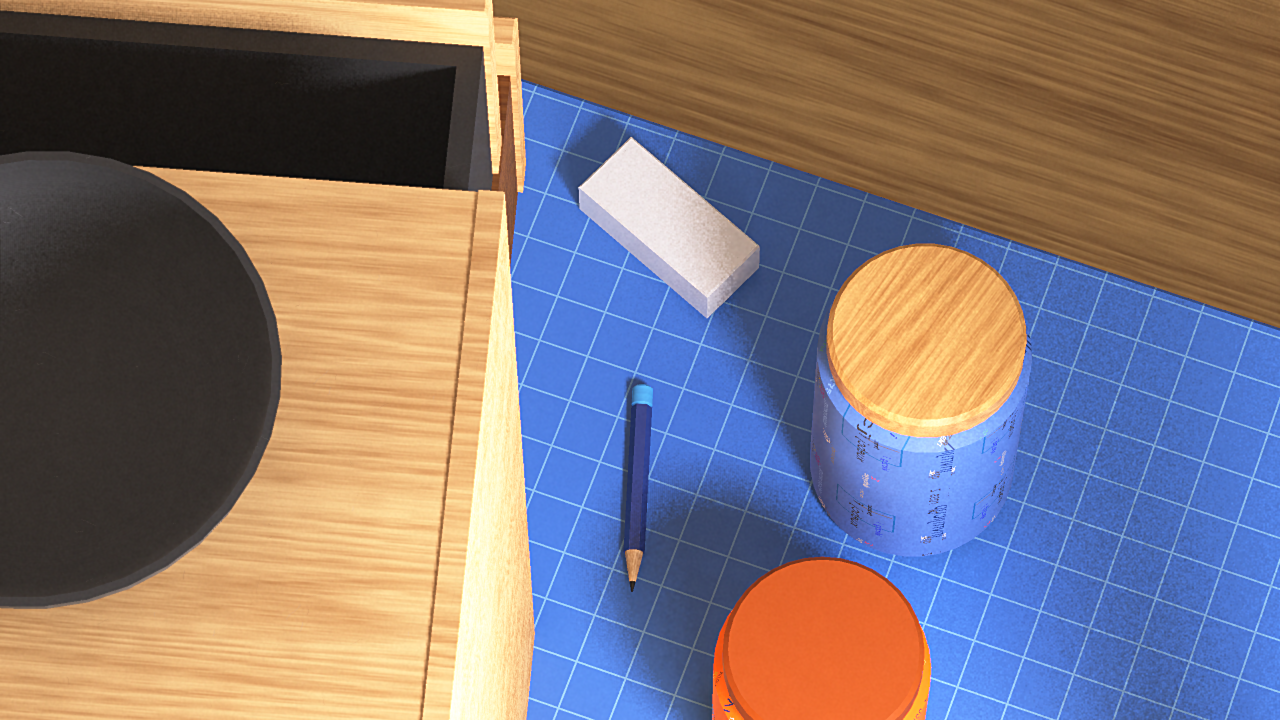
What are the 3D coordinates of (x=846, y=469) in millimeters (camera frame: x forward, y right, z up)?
(1983, 78, -42)

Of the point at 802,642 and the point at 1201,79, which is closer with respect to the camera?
the point at 802,642

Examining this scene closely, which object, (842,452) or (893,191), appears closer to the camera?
(842,452)

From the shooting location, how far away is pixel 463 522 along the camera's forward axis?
63.30 inches

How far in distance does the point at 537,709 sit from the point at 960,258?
24.7cm

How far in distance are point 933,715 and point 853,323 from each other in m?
0.176

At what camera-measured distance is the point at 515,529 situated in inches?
72.82

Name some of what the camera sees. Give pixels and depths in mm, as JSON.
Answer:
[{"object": "pencil", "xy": [637, 479], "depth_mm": 2048}, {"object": "jar", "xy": [919, 399], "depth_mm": 1923}]

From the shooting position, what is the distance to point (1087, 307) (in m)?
2.084

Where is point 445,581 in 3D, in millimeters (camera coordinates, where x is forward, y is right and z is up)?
(1600, -60, -68)

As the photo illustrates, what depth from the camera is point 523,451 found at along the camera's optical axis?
206.2 centimetres

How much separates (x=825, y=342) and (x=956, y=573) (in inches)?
5.46

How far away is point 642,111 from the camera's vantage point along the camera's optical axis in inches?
115.79

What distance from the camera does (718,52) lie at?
116.35 inches

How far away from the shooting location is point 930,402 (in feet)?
6.307

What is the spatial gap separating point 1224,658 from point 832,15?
995 millimetres

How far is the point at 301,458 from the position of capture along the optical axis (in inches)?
63.66

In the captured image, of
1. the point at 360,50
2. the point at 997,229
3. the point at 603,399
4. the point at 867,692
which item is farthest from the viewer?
the point at 997,229
